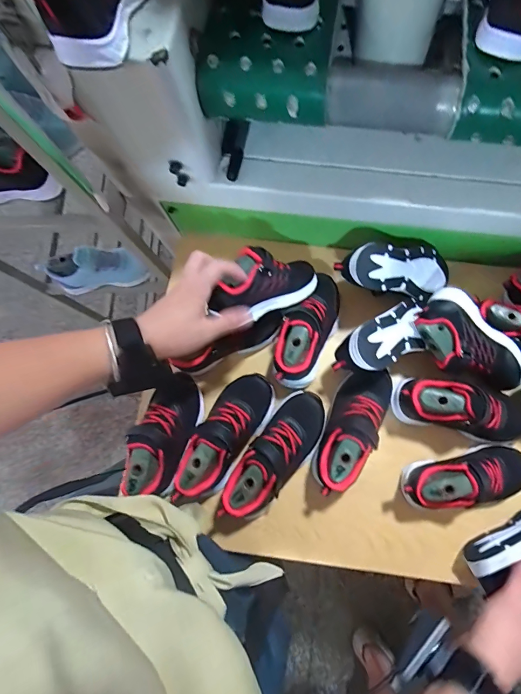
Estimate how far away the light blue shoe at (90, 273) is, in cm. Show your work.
Edges: (47, 276), (141, 261)
Physical size across the view ~ 18.7 cm
Apparent size = sqrt((141 - 47)**2 + (276 - 261)**2) = 95 px
Focal length ~ 370 px
Depth = focal length * physical size / apparent size = 370 * 18.7 / 95 = 72.8 cm
